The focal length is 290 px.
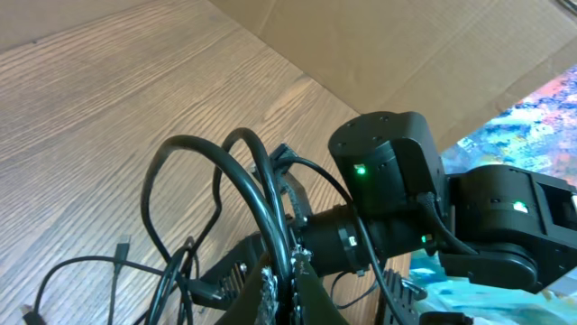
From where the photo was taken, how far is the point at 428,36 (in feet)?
2.078

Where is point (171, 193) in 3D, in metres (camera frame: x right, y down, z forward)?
(-0.182, 0.047, 0.452)

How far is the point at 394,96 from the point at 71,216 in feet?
2.312

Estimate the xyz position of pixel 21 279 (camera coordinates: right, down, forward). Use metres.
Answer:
(-0.296, 0.128, 0.321)

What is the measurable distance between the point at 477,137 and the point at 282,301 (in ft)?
2.690

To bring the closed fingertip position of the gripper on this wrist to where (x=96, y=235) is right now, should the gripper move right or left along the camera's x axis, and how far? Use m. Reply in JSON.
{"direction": "left", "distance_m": 0.250}

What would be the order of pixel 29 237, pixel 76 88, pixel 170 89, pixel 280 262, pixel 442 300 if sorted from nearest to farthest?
pixel 280 262, pixel 29 237, pixel 76 88, pixel 170 89, pixel 442 300

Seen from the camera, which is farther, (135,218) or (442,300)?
(442,300)

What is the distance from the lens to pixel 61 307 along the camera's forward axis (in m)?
0.323

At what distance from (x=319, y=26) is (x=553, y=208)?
64.1cm

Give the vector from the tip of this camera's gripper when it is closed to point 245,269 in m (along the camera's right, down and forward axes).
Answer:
(-0.033, 0.048, 0.129)

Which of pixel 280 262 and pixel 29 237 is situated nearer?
pixel 280 262

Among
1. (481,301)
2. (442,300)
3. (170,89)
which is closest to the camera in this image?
(170,89)

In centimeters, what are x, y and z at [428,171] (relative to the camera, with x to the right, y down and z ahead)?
(9.3, 0.6, 19.6)

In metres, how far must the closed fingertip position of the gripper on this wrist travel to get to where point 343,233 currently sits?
0.158

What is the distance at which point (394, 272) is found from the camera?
22.37 inches

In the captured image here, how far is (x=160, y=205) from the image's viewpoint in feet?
1.425

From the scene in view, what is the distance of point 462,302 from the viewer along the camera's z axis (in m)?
1.071

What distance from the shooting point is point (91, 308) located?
1.098 ft

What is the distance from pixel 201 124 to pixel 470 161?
695mm

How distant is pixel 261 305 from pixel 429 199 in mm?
175

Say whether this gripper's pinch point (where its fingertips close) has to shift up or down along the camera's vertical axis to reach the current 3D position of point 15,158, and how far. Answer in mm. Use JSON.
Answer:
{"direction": "up", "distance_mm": 40}

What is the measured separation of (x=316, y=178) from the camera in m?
0.610

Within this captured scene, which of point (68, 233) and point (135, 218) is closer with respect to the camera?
point (68, 233)

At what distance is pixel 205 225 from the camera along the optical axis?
449mm

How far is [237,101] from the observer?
0.627m

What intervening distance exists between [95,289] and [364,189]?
341 mm
